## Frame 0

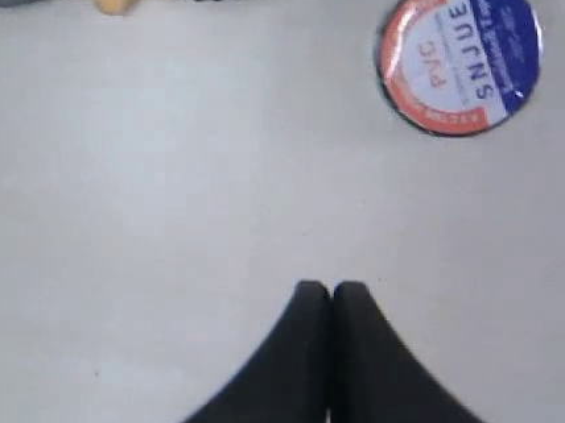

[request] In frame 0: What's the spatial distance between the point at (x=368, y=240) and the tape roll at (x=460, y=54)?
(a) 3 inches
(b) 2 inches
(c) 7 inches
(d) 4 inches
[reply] a
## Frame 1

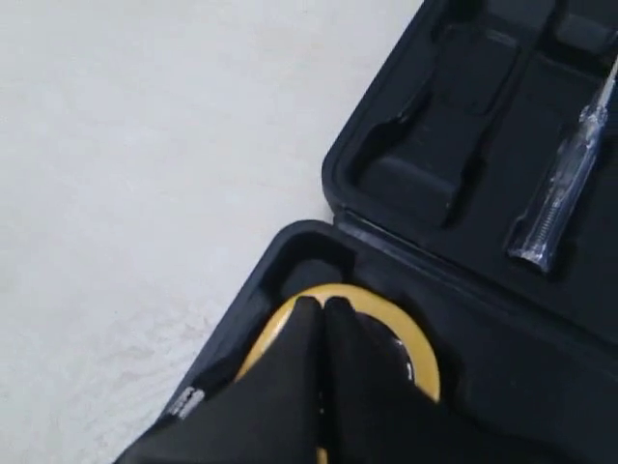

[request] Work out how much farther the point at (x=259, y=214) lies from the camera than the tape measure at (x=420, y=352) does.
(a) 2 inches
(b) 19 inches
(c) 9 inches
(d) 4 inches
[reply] a
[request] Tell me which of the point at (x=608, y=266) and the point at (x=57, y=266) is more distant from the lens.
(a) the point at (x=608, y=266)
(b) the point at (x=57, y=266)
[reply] b
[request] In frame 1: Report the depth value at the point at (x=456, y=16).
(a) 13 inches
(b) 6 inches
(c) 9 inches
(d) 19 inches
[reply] c
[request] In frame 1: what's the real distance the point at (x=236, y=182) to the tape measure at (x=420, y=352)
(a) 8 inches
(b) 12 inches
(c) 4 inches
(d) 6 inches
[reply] c
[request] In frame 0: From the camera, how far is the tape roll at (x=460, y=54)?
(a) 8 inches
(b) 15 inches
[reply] a
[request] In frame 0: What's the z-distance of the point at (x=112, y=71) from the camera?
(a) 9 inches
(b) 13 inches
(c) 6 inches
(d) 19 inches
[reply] a
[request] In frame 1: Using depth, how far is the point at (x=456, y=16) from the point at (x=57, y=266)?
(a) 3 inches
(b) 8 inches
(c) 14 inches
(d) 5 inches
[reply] b
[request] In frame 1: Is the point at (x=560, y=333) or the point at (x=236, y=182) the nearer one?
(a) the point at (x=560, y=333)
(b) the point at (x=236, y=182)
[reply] a
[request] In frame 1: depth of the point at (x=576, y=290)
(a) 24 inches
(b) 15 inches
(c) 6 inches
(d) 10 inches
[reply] c
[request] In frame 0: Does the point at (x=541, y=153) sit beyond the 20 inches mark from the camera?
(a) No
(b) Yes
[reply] a
